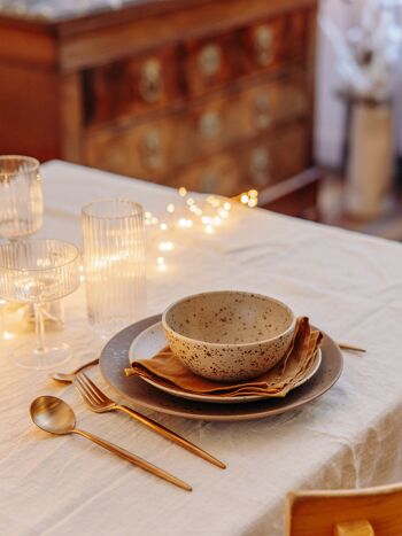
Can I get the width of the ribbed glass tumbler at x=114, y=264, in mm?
71 millimeters
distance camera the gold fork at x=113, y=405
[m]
1.633 meters
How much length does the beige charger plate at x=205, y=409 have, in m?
0.236 meters
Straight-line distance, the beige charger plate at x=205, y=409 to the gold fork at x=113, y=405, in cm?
9.9 centimeters
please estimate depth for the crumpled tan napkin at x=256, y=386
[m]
1.615 meters
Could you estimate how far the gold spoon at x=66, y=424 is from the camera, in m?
1.612 meters
